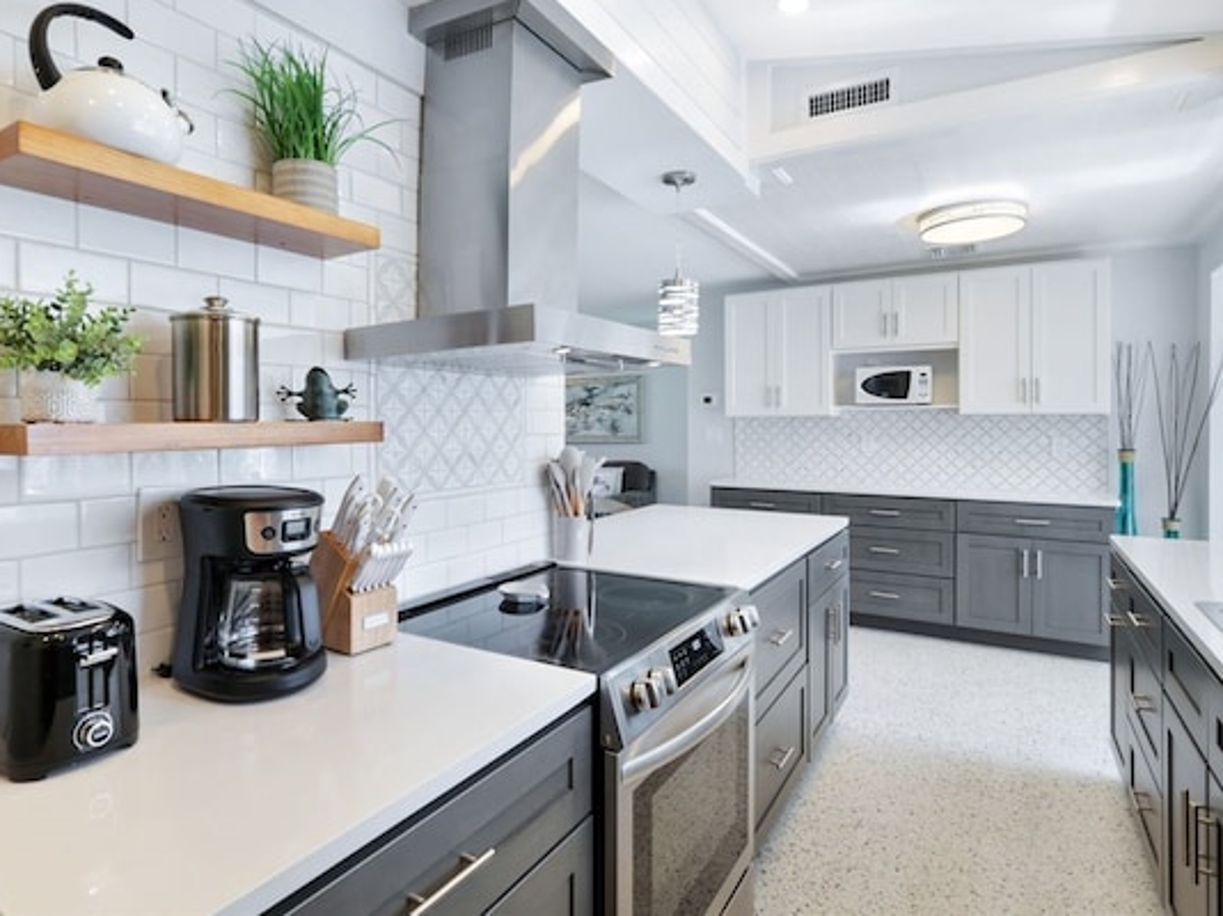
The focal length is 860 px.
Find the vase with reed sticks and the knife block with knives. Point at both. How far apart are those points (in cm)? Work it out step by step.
Vase with reed sticks: pixel (1182, 420), depth ~ 397.4 cm
Knife block with knives: pixel (363, 566), depth ~ 144.6 cm
Difference across the image ~ 318.6 cm
Depth difference = 397.4 - 144.6 = 252.8 cm
Total distance = sqrt(difference across the image**2 + depth difference**2) = sqrt(318.6**2 + 252.8**2) = 406.7 cm
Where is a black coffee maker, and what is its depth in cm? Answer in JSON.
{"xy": [248, 594], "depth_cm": 132.4}
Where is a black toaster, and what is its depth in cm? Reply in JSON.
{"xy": [46, 685], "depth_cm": 103.3}
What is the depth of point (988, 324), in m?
4.118
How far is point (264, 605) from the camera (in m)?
1.328
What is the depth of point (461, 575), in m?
1.946
